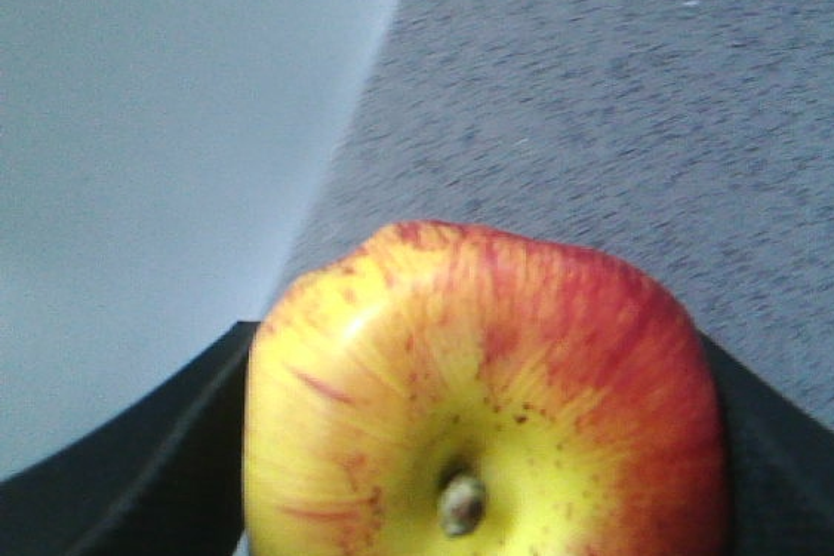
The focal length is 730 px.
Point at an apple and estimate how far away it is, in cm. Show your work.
Pixel: (479, 398)
Edges: (248, 398), (716, 398)
Span in pixels = 716 - 248 = 468 px
Actual span ≈ 5.9 cm
Distance = focal length * actual span / span in pixels = 730 * 5.9 / 468 = 9.2 cm
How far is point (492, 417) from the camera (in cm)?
9.1
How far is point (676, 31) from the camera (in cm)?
33.9
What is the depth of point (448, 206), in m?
0.308
